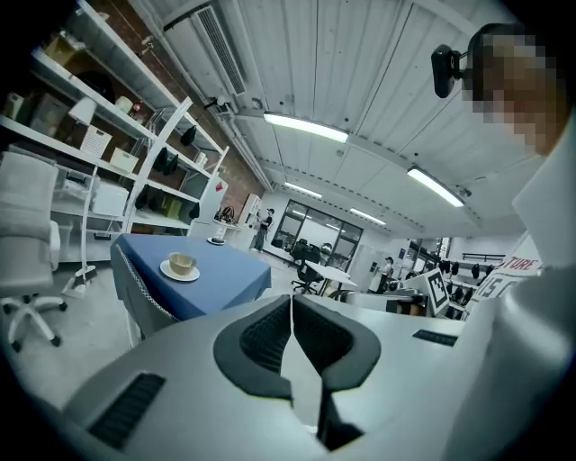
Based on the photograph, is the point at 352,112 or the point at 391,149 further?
the point at 391,149

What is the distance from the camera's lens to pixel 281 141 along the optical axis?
2.696 meters

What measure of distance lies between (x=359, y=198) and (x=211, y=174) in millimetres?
3664

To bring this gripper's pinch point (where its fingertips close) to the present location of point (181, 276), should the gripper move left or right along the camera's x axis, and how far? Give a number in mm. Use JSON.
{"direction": "left", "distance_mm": 384}

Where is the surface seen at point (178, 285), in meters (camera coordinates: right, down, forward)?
(-0.358, 0.187, 0.352)

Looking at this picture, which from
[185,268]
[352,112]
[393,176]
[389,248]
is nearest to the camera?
[185,268]

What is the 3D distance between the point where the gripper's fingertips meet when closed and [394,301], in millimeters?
151

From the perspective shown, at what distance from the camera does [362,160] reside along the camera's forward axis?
2230 mm

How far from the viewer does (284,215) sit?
552.0cm

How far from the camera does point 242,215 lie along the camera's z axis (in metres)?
4.472

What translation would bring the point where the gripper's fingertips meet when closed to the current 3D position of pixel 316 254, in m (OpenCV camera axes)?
(0.536, 0.449, 2.487)

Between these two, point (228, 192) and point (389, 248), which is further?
point (389, 248)

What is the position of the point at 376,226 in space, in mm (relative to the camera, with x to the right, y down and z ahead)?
(3699, -94, 5125)

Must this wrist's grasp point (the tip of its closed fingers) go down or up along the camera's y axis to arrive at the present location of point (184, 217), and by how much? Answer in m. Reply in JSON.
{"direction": "up", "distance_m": 0.230}

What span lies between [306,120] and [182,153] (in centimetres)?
196.0

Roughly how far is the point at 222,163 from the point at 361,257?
212.62 inches

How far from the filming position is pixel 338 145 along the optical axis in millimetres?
2135

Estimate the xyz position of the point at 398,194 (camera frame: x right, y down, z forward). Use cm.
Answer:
(253.3, -80.2, 258.9)

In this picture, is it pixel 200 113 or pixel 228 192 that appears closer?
pixel 200 113

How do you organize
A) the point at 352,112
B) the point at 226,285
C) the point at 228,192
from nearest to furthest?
the point at 226,285
the point at 352,112
the point at 228,192

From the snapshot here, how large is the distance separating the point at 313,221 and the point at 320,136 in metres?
3.623

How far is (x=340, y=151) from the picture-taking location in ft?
7.425

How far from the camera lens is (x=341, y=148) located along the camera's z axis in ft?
7.137

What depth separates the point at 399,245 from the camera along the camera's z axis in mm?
5003

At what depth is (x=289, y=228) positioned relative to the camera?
5455mm

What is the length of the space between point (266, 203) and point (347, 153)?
12.714ft

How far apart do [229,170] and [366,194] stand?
3.651 metres
